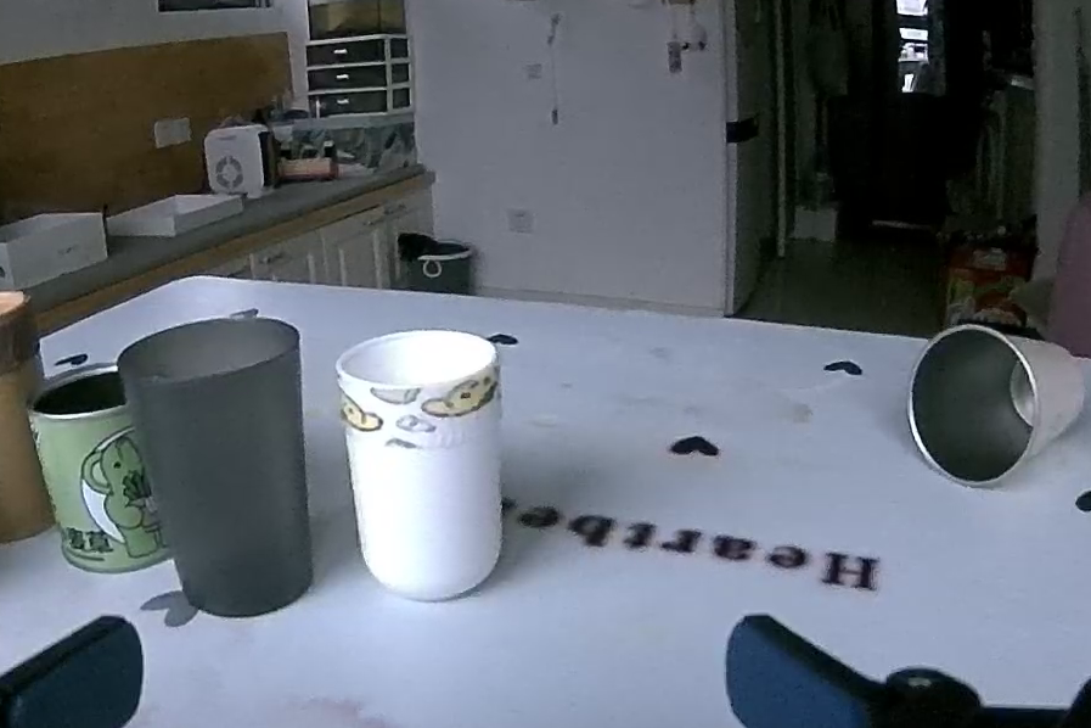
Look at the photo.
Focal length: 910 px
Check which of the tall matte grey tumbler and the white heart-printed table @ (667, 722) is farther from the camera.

tall matte grey tumbler

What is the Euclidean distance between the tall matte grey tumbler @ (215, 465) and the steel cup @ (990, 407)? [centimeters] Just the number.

40.4

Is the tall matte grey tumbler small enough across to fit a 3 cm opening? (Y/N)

N

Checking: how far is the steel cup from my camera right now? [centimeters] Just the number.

43.7

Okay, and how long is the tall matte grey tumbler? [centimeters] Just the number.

13.0

